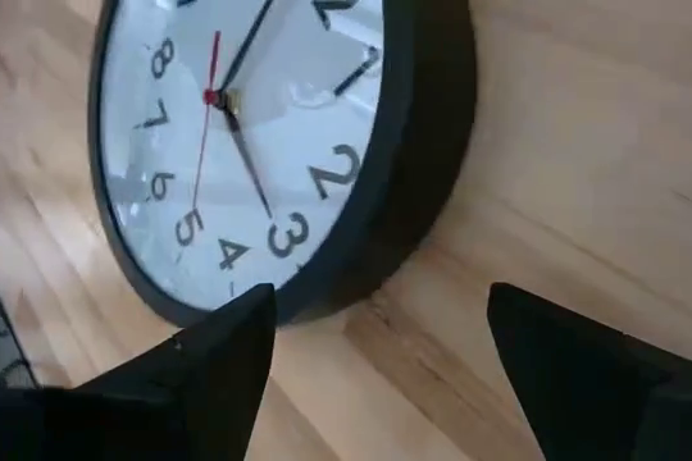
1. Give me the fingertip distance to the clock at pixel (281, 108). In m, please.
That's about 0.095 metres.
